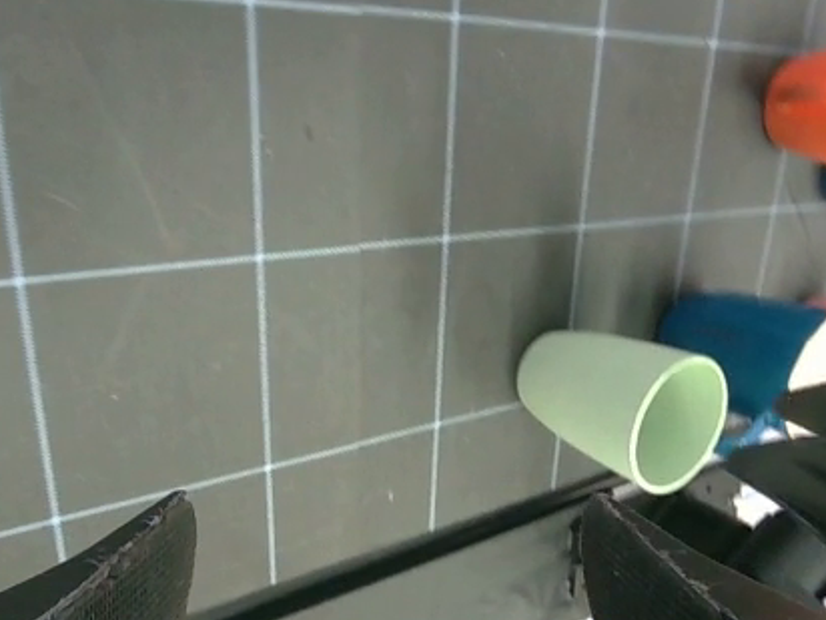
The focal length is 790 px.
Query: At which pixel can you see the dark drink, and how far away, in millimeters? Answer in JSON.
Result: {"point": null, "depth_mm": null}
